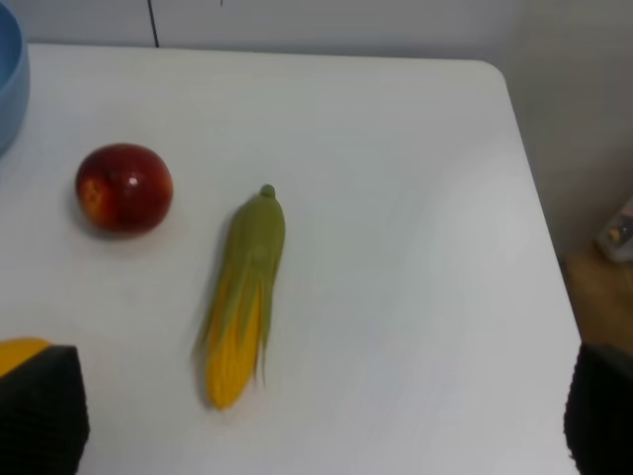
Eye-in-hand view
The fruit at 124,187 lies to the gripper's left.
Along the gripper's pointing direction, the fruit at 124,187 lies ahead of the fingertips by 35.7 centimetres.
